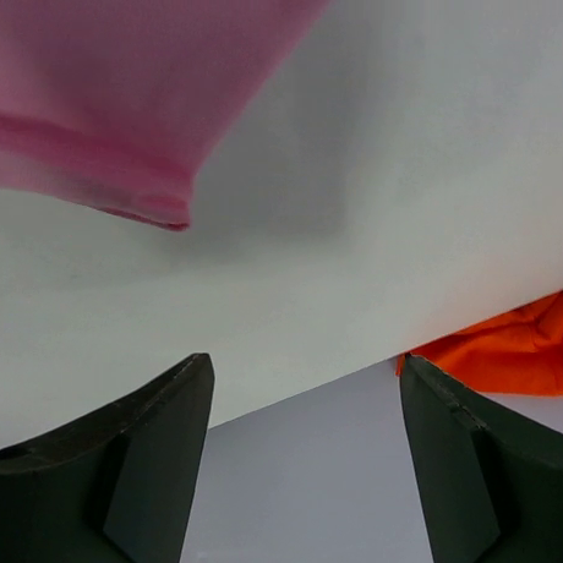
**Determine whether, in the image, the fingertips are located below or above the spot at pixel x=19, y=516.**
above

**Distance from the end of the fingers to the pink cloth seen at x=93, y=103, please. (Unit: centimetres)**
8.9 cm

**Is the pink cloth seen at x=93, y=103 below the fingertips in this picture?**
no

